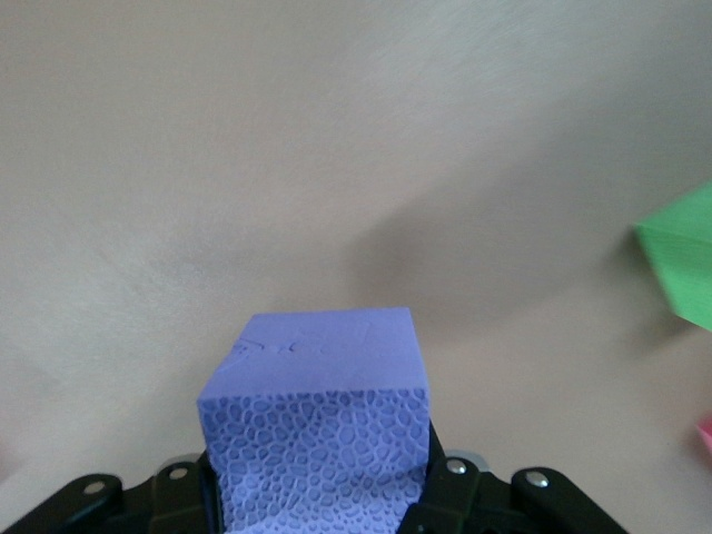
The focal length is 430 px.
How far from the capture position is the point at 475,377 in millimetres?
239

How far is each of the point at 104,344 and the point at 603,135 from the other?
284mm

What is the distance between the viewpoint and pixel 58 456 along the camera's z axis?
259 millimetres

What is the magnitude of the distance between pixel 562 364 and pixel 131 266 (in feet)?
0.785

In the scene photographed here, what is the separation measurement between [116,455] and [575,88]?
0.323 meters

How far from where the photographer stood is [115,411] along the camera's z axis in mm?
250

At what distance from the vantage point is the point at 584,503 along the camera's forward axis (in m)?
0.096

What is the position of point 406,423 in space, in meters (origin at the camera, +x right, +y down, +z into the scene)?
(0.012, 0.040, 0.110)

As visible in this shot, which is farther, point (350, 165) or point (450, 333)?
point (450, 333)

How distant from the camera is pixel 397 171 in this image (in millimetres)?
213

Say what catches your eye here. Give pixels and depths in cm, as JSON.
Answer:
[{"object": "purple block", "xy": [317, 417], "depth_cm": 10.9}]

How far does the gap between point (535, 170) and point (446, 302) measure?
0.079 m

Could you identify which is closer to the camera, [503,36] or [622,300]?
[503,36]

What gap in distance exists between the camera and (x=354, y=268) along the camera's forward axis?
225mm

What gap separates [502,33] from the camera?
7.72 inches

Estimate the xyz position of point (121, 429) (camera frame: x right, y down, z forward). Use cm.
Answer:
(-14.1, 9.6, 25.3)

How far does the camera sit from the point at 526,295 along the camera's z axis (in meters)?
0.226
